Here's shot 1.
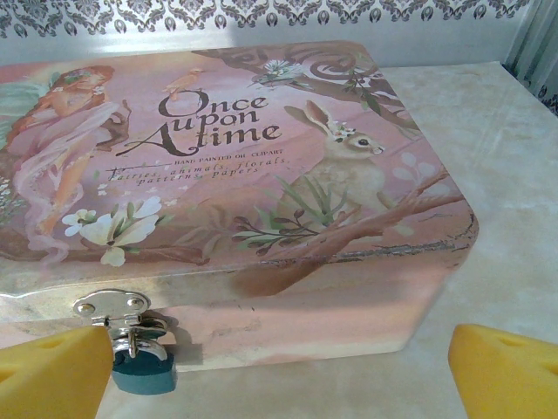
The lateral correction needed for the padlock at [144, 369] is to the left.
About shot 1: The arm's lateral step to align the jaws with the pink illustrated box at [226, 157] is 0.9 inches to the left.
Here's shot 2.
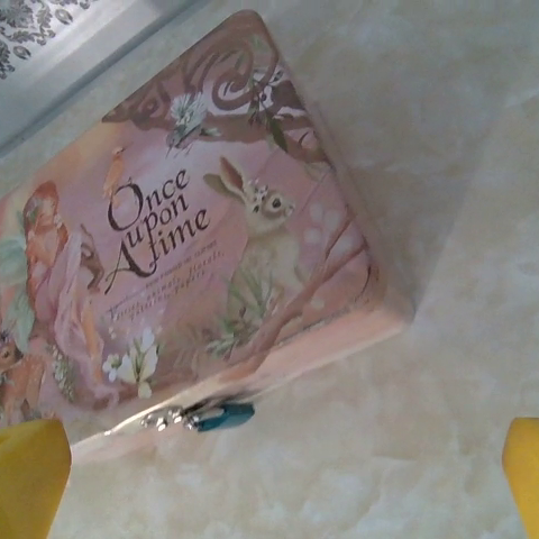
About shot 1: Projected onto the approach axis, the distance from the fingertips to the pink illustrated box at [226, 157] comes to 2.8 inches.
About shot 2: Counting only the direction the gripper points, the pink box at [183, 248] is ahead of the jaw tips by 5.1 inches.
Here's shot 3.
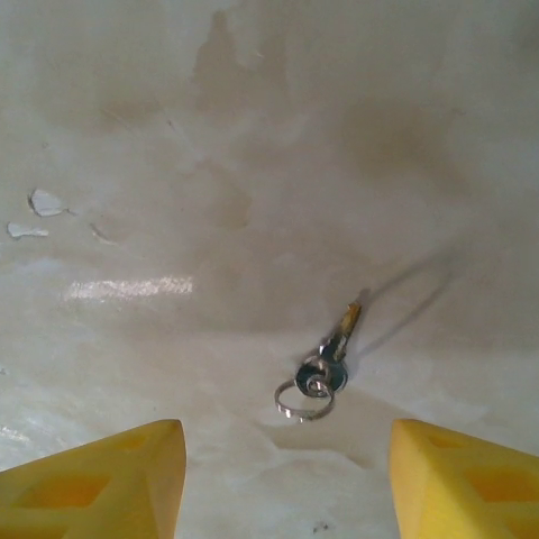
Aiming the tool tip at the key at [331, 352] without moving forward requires 0.5 inches to the right and 0.2 inches up.
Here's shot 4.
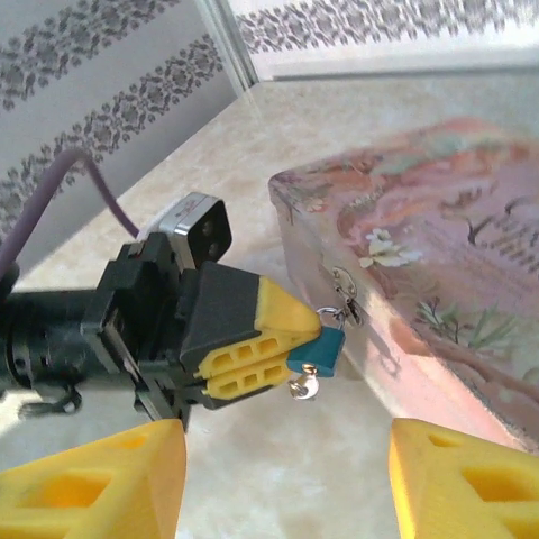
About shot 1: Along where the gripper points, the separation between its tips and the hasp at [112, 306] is 0.7 inches.
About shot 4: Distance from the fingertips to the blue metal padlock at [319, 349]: 5.1 inches.
